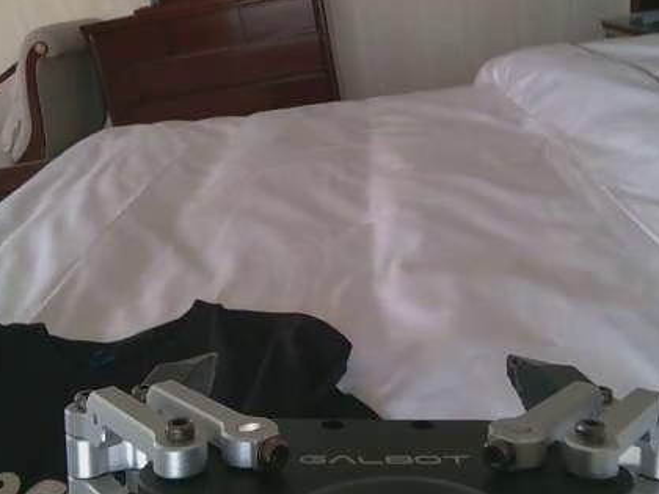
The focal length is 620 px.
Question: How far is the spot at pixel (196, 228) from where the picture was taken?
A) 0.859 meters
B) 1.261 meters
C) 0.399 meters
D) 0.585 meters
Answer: A

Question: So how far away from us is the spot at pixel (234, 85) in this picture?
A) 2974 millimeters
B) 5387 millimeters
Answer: A

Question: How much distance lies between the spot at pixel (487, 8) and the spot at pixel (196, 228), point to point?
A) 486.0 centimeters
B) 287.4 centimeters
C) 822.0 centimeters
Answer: B

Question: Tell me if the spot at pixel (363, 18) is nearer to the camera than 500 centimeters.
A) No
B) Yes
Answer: B

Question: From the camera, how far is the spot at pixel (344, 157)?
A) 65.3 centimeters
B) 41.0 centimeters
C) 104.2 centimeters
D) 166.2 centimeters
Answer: C

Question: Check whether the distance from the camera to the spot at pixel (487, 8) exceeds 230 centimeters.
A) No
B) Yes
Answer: B

